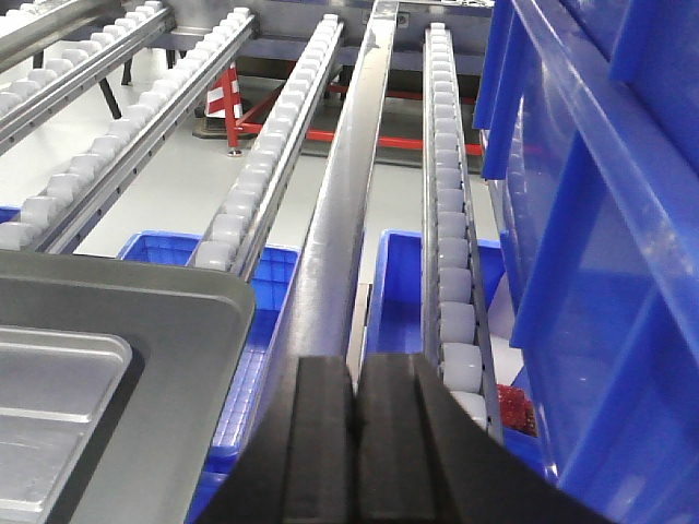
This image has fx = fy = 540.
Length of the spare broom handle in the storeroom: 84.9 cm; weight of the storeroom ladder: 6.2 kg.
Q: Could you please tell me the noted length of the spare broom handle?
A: 84.9 cm
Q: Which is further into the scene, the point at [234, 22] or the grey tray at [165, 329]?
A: The point at [234, 22].
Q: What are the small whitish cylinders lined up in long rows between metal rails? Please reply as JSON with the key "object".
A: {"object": "rollers"}
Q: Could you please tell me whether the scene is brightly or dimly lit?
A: The scene is brightly lit.
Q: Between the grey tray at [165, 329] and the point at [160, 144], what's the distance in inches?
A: 12.8 inches.
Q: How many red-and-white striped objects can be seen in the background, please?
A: There is one red-and-white striped object.
